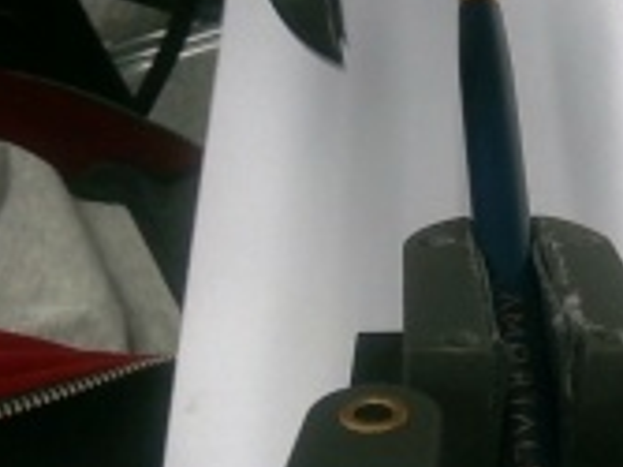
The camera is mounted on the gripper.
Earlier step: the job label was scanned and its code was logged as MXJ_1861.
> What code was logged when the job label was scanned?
The code logged from the job label was MXJ_1861.
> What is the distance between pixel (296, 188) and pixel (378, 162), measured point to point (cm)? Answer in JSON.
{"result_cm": 2.6}
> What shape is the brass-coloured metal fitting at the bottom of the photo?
A round ring
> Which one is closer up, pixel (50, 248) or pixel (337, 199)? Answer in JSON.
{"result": "pixel (337, 199)"}
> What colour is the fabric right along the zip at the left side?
Red
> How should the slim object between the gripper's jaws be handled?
Hold it firmly but gently around its body so that it doesn't slip or twist, and keep its tip from hitting anything.
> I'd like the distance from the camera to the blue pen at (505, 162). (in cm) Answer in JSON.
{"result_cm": 10.5}
